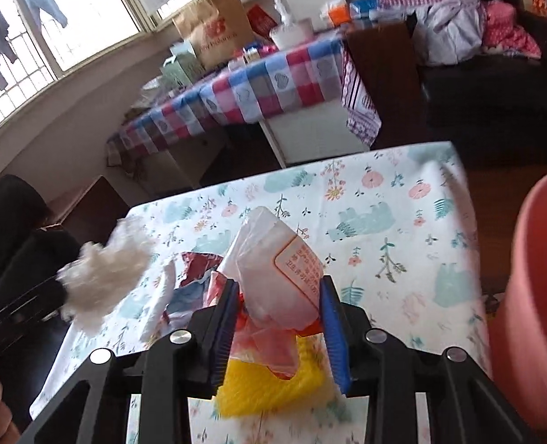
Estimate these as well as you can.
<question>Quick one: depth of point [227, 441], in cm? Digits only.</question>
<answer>15.3</answer>
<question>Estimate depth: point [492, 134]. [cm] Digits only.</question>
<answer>62.7</answer>
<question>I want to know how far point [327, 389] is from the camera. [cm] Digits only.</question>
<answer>15.9</answer>
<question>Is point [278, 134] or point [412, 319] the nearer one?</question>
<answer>point [412, 319]</answer>
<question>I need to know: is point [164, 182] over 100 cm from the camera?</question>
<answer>yes</answer>
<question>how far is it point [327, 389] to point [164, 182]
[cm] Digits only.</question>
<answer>141.7</answer>
